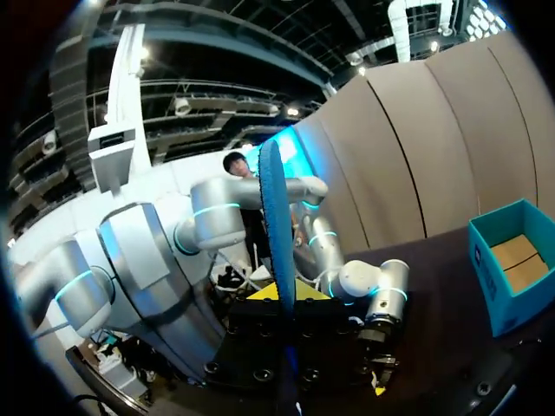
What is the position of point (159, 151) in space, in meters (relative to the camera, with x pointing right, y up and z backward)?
(-3.718, 1.782, -4.062)

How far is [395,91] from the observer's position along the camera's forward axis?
1.054m

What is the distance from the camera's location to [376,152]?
141.7 cm

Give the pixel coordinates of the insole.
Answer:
(277, 224)

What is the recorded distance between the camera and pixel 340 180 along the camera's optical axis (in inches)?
78.34

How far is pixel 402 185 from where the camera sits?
1321 mm

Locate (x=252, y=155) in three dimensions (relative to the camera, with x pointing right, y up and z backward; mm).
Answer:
(-457, 719, -2169)

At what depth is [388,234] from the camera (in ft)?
5.438

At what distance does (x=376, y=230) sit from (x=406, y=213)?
456 millimetres

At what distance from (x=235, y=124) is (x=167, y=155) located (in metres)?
2.458

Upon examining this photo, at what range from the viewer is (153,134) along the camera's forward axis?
3589mm

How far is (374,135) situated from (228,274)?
2394 mm

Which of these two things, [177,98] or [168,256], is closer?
[168,256]

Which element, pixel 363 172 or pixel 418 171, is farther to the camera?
pixel 363 172

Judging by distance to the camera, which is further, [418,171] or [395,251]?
[418,171]

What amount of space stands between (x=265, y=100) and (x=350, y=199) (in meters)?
4.843

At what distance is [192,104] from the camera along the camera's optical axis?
3.704 meters

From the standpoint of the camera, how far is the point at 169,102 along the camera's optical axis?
3.314 m
